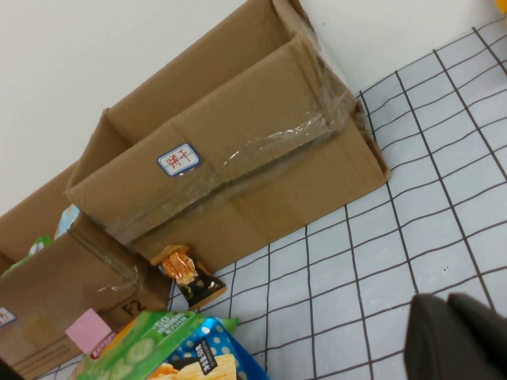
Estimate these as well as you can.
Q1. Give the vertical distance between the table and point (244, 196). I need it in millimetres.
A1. 78mm

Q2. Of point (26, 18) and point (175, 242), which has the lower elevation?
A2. point (175, 242)

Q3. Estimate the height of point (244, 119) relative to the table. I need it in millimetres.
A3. 156mm

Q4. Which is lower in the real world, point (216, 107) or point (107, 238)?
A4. point (107, 238)

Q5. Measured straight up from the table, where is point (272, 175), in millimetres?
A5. 86mm

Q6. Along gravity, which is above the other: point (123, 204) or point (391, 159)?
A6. point (123, 204)

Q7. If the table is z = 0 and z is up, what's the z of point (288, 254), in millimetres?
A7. 0mm

